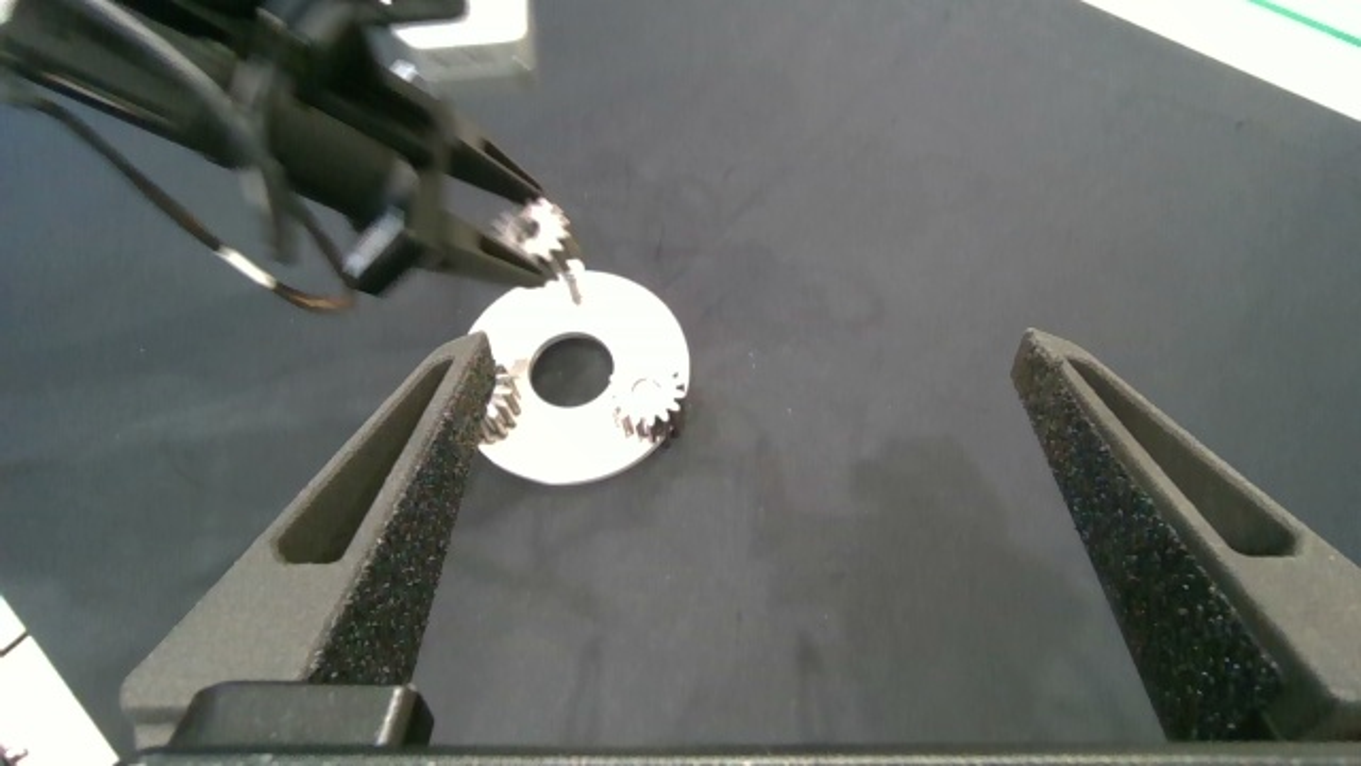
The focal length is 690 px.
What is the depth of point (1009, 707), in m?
0.332
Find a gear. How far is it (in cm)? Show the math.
Position in the image: (649, 405)
Edges: (615, 407), (683, 407)
Size in the image = 683 - 615 = 68 px
True size ≈ 3.8 cm
Distance from the camera = focal length · true size / size in the image = 690 · 3.8 / 68 = 38.6 cm
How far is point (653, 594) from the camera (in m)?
0.357
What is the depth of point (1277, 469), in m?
0.385
